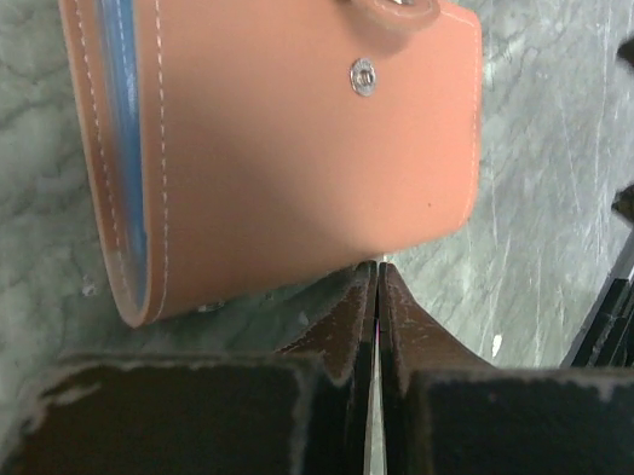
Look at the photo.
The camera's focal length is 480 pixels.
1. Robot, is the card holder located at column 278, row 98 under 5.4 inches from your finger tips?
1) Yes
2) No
1
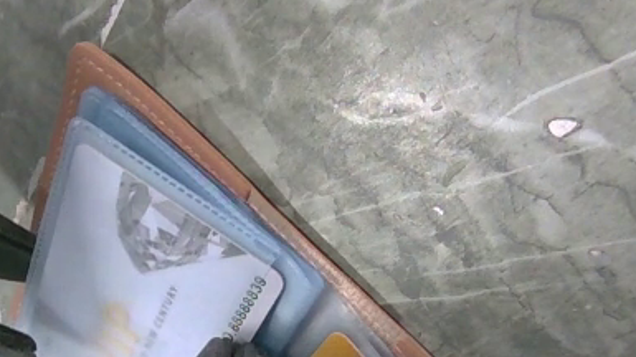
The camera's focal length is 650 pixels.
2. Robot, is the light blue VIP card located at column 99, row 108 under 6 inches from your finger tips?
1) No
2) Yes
2
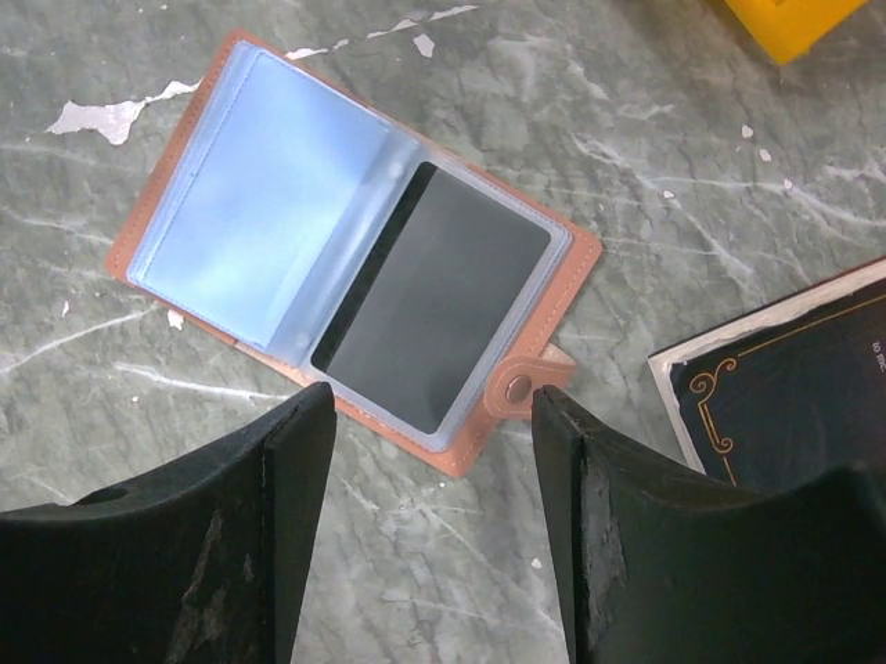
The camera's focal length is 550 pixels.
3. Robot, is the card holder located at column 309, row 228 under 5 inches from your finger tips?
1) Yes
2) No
1
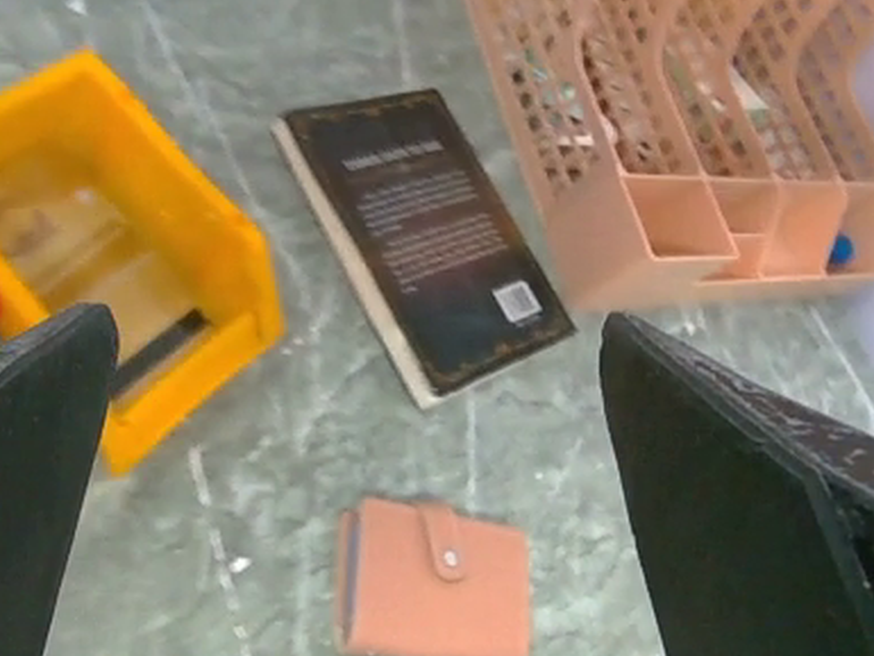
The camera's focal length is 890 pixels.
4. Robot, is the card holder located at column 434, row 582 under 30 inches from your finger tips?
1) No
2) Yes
2
